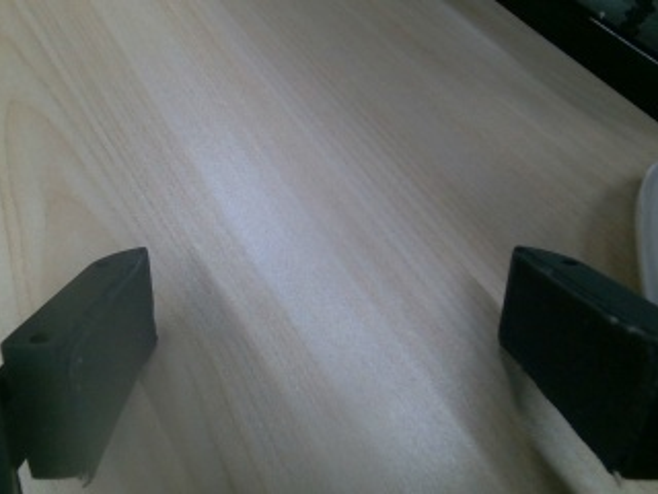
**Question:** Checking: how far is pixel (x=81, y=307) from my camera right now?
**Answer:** ~0.063 m

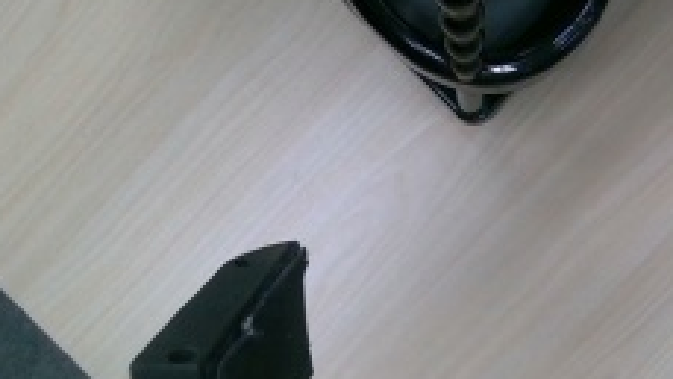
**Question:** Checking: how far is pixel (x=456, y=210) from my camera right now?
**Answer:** ~0.392 m

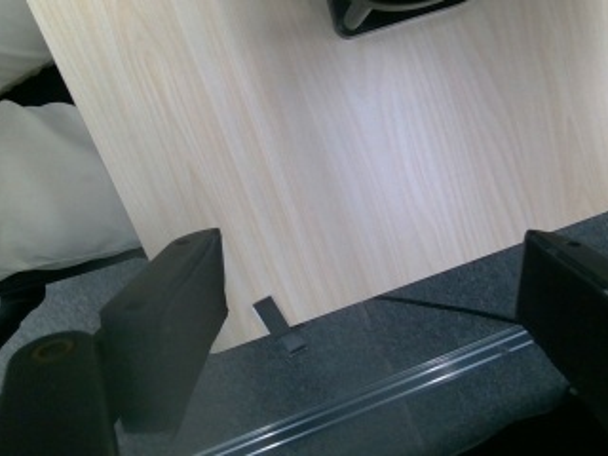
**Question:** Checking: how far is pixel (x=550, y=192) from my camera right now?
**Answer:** ~0.402 m

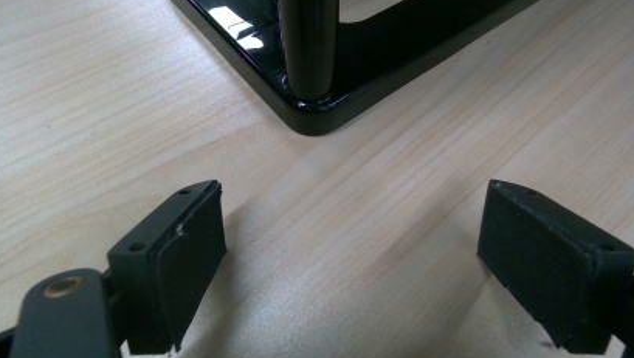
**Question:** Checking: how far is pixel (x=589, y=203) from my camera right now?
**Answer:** ~0.110 m

